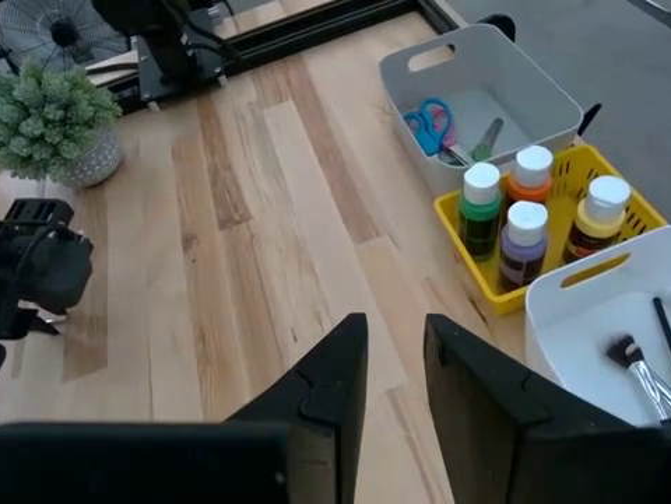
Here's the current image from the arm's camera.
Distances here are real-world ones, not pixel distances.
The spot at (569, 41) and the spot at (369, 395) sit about 2.072 metres from each other.
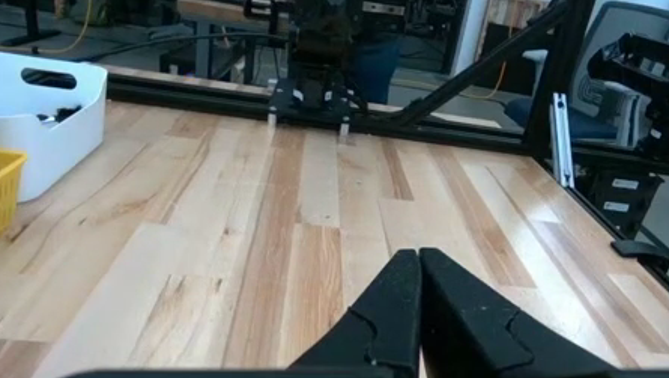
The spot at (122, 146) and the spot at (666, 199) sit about 3.425 metres from each other.
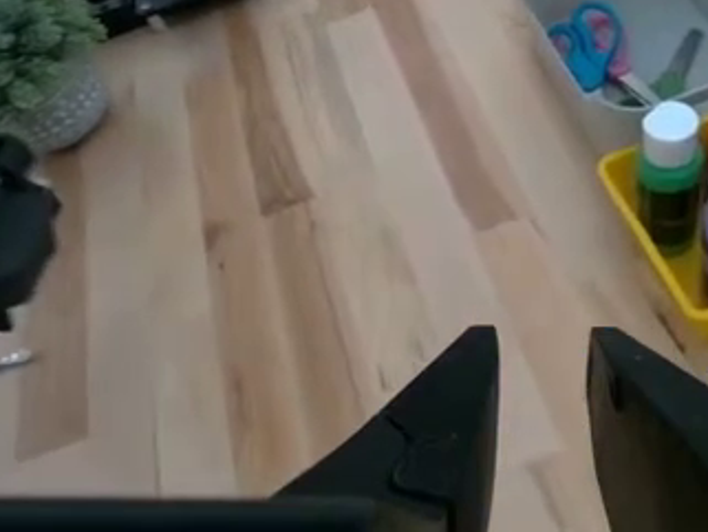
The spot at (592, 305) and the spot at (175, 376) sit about 0.262 metres from each other.
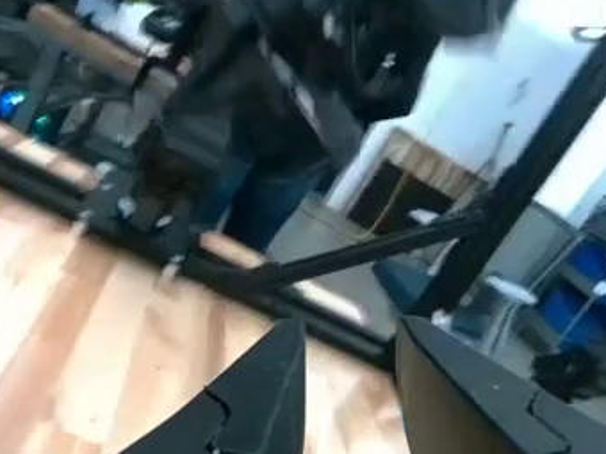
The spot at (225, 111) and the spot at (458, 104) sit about 4.566 metres from each other.
